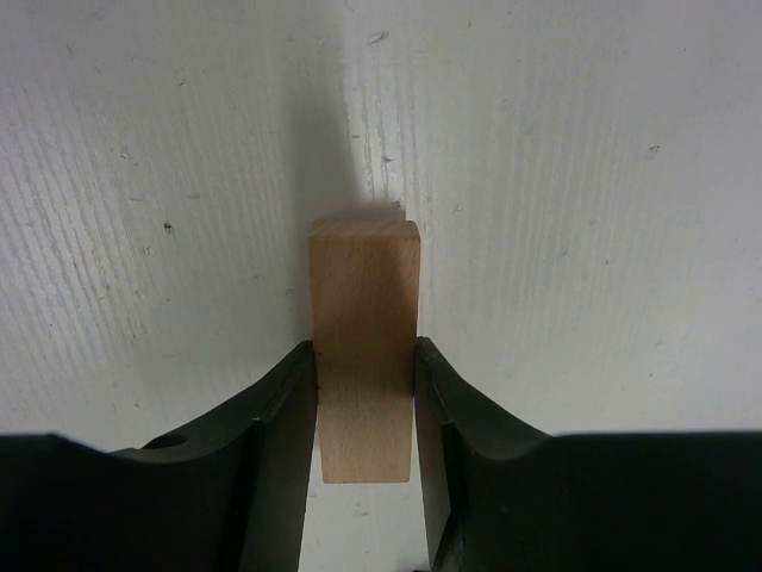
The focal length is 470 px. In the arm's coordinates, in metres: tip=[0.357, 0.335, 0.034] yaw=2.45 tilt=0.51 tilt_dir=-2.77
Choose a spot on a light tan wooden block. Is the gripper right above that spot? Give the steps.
Light tan wooden block: at (364, 346)
Where the gripper would land: (367, 350)
Gap right in the image ≈ -0.004 m
Gap up in the image ≈ 0.011 m
Image right, in the arm's axes = (cos(yaw), sin(yaw)) = (cos(2.45), sin(2.45)) = (-0.770, 0.638)
Image up, in the arm's axes = (-sin(yaw), cos(yaw)) = (-0.638, -0.770)
Move = gap right × image right + gap up × image up = -0.004 × (-0.770, 0.638) + 0.011 × (-0.638, -0.770) = (-0.004, -0.011) m
Goal = tip + move = (0.357, 0.335) + (-0.004, -0.011) = (0.353, 0.324) m
Distance to move = √((-0.004)² + (-0.011)²) = 0.012 m
Lined up (within 0.02 m)? 0.012 < 0.02, so yes
